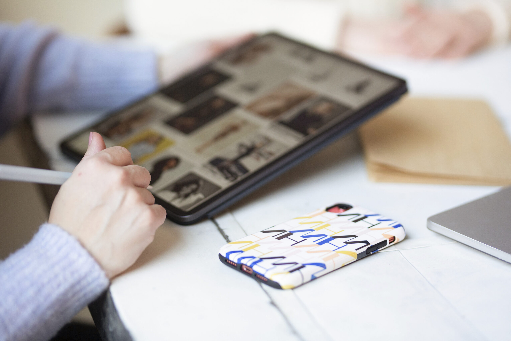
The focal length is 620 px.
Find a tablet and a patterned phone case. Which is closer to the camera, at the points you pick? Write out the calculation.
Tablet: pixel (242, 122), depth ~ 53.3 cm
Patterned phone case: pixel (311, 244), depth ~ 42.6 cm
Depths: 42.6 < 53.3
Closer: patterned phone case
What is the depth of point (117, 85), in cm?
66.3
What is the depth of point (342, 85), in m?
0.544
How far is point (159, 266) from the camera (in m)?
0.429
